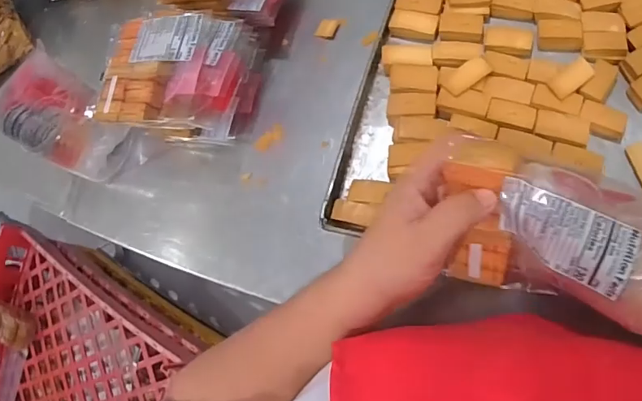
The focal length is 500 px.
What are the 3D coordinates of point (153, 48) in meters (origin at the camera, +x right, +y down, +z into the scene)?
(-0.162, -0.139, 0.433)

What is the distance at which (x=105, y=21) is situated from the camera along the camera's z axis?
0.731m

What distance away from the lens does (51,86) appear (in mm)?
465

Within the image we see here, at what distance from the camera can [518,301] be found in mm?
419

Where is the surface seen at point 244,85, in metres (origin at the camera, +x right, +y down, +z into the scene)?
(-0.080, -0.114, 0.492)

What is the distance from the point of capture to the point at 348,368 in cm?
26.2

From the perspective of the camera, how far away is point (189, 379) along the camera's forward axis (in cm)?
34.4

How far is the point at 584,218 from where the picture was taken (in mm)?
224

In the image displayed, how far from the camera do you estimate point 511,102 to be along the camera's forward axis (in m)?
0.361

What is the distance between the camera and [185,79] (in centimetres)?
43.4

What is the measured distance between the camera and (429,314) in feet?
1.544
